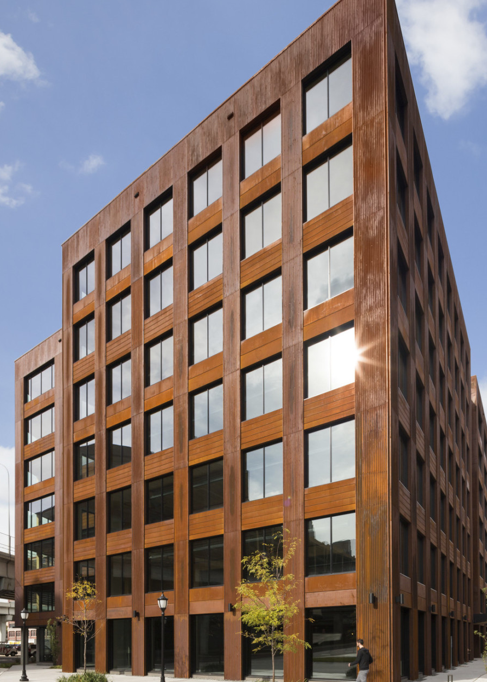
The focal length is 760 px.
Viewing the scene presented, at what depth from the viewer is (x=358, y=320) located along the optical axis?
27.9m

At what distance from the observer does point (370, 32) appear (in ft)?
96.9

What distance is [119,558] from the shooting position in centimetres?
4020

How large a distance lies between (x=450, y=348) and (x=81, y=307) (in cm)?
2417

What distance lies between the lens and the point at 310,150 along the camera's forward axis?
31.2m

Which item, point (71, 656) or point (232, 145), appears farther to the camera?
point (71, 656)

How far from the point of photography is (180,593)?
3431 centimetres

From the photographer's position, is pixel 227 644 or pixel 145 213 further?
pixel 145 213

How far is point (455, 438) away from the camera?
5362cm

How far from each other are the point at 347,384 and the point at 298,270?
5516 mm

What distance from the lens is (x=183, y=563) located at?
34594 millimetres

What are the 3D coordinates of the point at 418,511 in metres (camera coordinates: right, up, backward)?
(7.65, -7.46, -33.40)

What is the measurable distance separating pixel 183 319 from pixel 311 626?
15589 mm

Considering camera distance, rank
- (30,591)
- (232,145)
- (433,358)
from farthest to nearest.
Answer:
(30,591)
(433,358)
(232,145)

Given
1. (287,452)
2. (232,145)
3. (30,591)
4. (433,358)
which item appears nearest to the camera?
(287,452)

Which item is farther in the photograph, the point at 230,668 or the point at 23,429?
the point at 23,429

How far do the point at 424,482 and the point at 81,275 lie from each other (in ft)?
81.9

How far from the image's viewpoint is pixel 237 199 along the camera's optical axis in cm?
3446

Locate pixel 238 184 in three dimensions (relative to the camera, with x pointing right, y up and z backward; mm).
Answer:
(-211, 7093, -34552)

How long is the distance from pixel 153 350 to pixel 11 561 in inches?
1527

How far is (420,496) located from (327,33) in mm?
20569

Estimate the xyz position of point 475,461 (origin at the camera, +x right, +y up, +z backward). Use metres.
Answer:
(21.56, -11.20, -70.95)

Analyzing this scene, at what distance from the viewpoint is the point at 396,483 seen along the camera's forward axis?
26715 mm
